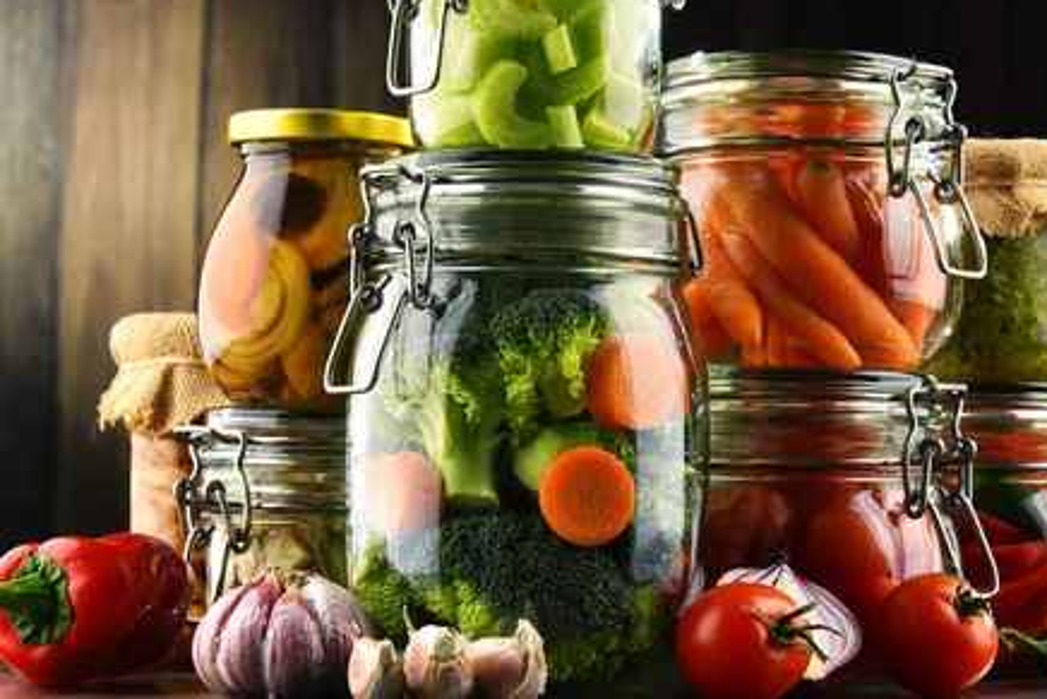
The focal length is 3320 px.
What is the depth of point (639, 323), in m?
0.940
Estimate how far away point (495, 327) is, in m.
0.923
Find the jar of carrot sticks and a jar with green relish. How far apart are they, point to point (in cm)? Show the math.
Jar of carrot sticks: at (822, 205), depth ≈ 100.2 cm
Jar with green relish: at (1036, 263), depth ≈ 110.8 cm
Difference in the image plane ≈ 7.7 cm
Depth difference = 110.8 − 100.2 = 10.6 cm
Straight-line distance = √(difference in the image plane² + depth difference²) = √(7.7² + 10.6²) = 13.1 cm
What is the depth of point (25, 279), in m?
1.525
